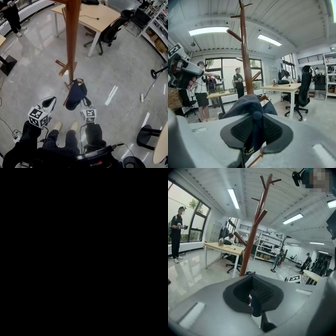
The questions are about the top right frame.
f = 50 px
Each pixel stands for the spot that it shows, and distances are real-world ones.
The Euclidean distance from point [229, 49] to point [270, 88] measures 2.83 m.
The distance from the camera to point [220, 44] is 1.97 m.
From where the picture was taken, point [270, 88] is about 1.21 m away.
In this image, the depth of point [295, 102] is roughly 0.86 m.
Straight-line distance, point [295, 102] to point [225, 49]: 3.53 m.
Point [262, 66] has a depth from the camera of 3.59 m.
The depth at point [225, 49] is 2.40 m.
